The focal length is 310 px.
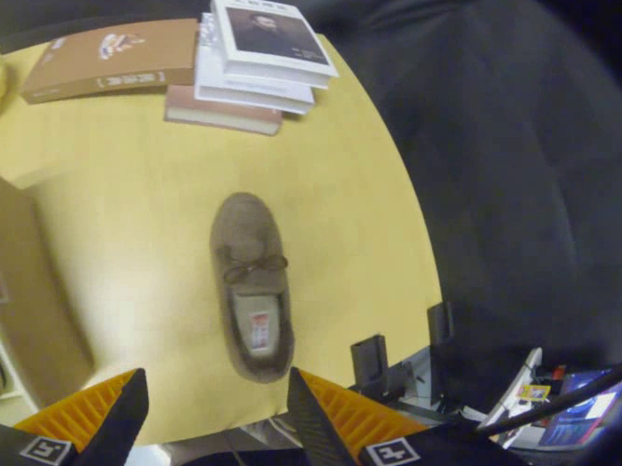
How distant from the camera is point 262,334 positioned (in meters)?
0.30

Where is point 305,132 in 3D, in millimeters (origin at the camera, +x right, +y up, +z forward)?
(-1, 181, 462)

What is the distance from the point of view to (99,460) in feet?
0.16

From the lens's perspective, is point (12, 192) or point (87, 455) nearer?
point (87, 455)

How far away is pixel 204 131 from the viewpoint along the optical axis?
0.39m

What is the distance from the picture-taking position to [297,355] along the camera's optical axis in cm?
37.9

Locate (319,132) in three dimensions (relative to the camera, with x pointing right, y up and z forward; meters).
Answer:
(0.021, 0.185, 0.473)

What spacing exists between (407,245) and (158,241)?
382 mm

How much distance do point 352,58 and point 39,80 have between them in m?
0.88

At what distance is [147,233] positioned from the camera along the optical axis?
0.33 m

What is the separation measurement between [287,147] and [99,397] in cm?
42.5

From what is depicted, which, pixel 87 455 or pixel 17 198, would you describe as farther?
pixel 17 198

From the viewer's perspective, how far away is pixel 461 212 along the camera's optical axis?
0.77m

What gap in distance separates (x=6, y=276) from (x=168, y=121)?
0.32 metres

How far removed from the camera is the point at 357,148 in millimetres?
498

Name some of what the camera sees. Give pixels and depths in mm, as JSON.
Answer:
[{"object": "brown book", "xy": [112, 58], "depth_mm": 299}, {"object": "beige fabric storage box", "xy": [19, 286], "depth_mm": 166}, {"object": "yellow table", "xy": [130, 193], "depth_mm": 327}]

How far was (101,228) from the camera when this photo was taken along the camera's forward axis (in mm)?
302

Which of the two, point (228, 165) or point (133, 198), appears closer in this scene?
point (133, 198)
